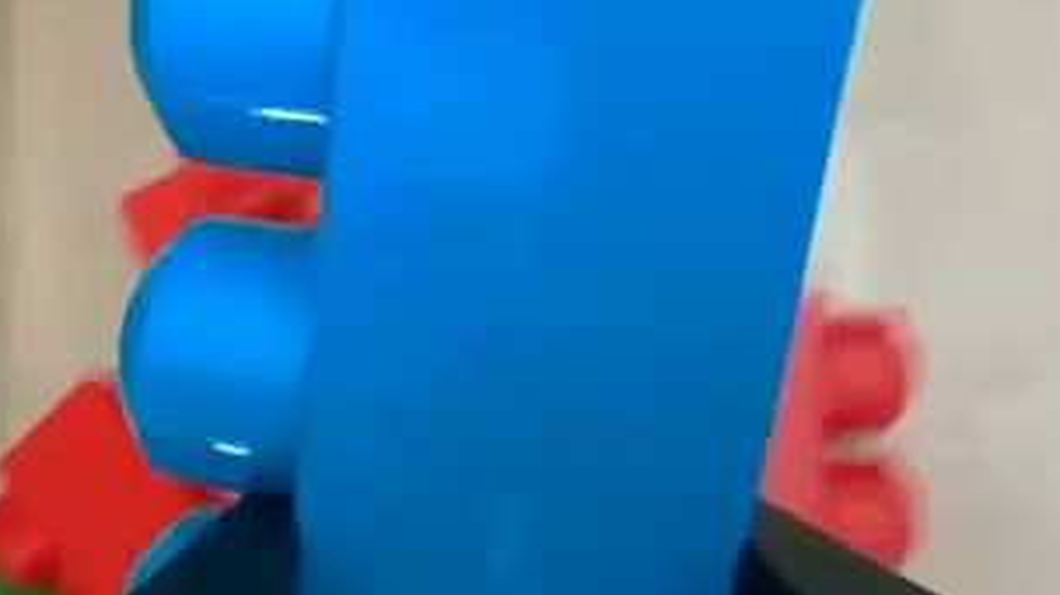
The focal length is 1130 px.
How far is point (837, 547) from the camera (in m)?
0.091
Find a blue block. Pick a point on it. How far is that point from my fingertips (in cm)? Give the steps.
Where the fingertips would meet: pixel (491, 538), depth ≈ 10.9 cm
Blue block: pixel (550, 12), depth ≈ 8.2 cm
Forward = object depth - fingertip depth = 8.2 - 10.9 = -2.7 cm
Right of the fingertips ≈ 0.2 cm
Down from the fingertips ≈ -4.3 cm
Distance = sqrt(forward^2 + right^2 + down^2) = sqrt((-2.7)^2 + 0.2^2 + (-4.3)^2) = 5.1 cm
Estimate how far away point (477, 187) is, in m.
0.086
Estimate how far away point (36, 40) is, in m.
0.342
